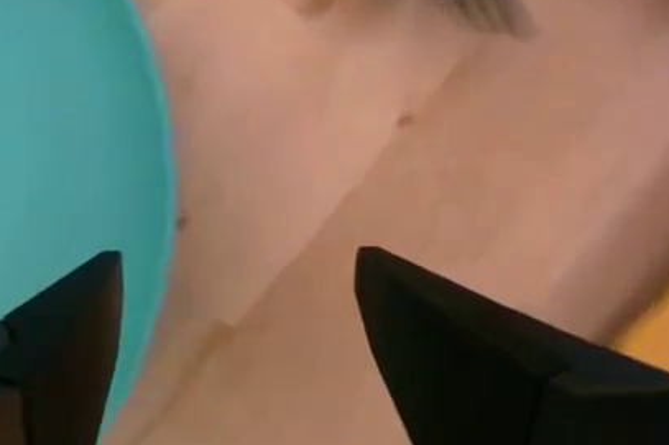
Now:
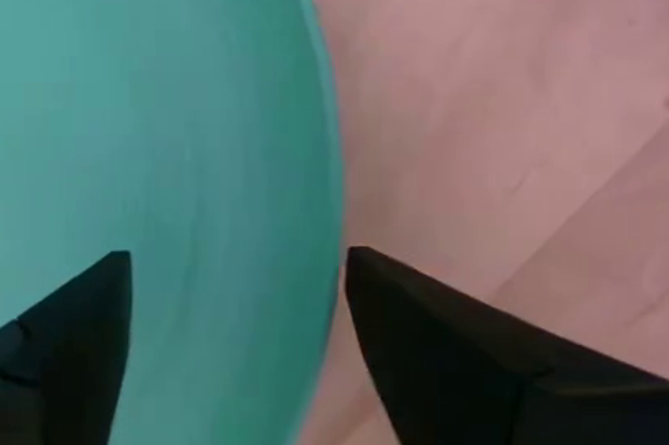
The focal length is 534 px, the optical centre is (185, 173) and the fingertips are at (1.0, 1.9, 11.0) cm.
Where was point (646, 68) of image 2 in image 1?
[383, 100]
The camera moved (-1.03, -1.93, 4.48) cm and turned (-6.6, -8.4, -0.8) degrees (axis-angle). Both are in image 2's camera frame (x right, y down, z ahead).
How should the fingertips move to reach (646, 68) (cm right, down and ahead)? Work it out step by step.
Match in image 1: (383, 100)
Lens distortion: small
With the camera's turn undone = (383, 100) rotated by (6.6, 8.4, 0.8) degrees = (486, 32)
Shift in x = 486 - 646 = -160 px
Pixels from centre = 486 - 185 = 301 px
Depth = (focal length * move right - pixels from centre * move ahead) / shift = (534 * (-1.03) - 301 * 4.48) / (-160) = (-550.02 - 1348.48) / (-160) = -1898.5 / (-160) = 11.9 cm
Right of the camera = (x - centre x) * depth / focal length = (646 - 185) * 11.9 / 534 = 10.3 cm
Down from the camera = (y - centre y) * depth / focal length = (68 - 173) * 11.9 / 534 = -2.3 cm
Offset = (right, down, depth) - fingertips = (10.3, -2.3, 11.9) - (1.0, 1.9, 11.0) = (9.3, -4.2, 0.9) cm
If I closed now, would that point be between the fingertips? no
